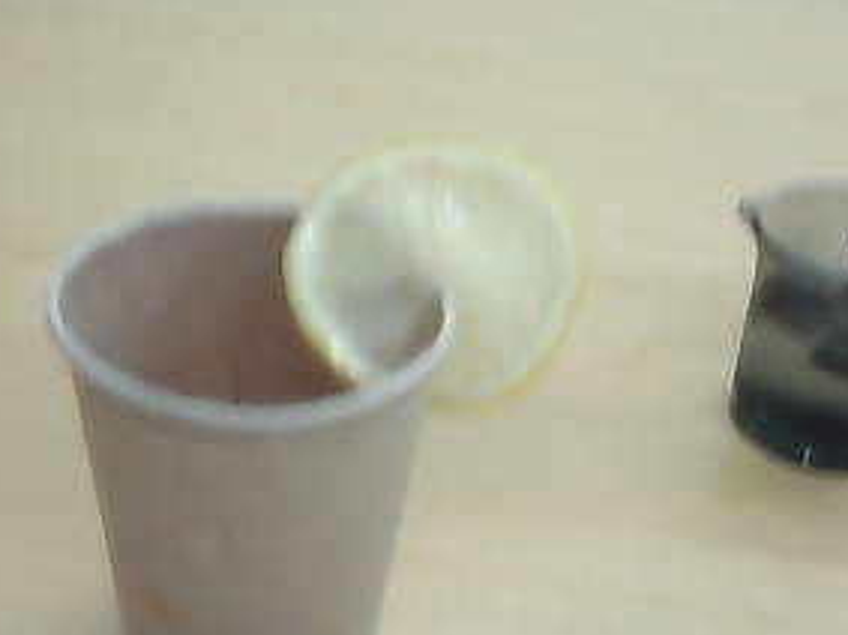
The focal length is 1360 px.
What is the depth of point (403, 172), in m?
0.283
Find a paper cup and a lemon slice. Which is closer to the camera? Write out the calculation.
Paper cup: pixel (247, 471), depth ~ 24.1 cm
Lemon slice: pixel (438, 277), depth ~ 26.8 cm
Depths: 24.1 < 26.8
Answer: paper cup
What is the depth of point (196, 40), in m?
0.592
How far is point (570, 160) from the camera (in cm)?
52.3
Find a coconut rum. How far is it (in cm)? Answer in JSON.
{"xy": [828, 420], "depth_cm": 36.4}
